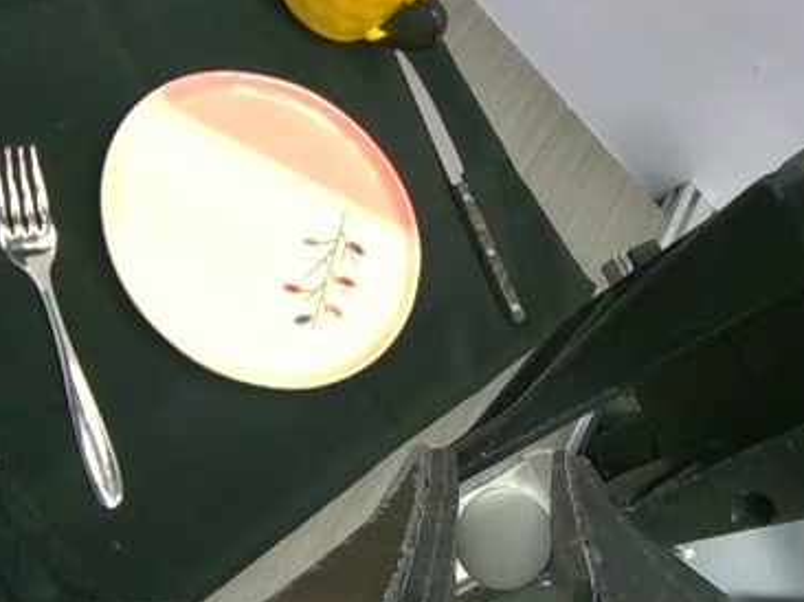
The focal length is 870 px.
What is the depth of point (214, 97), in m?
0.54
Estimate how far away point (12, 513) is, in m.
0.42
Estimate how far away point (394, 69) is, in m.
0.65
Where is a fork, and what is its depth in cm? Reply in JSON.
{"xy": [20, 192], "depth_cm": 45.8}
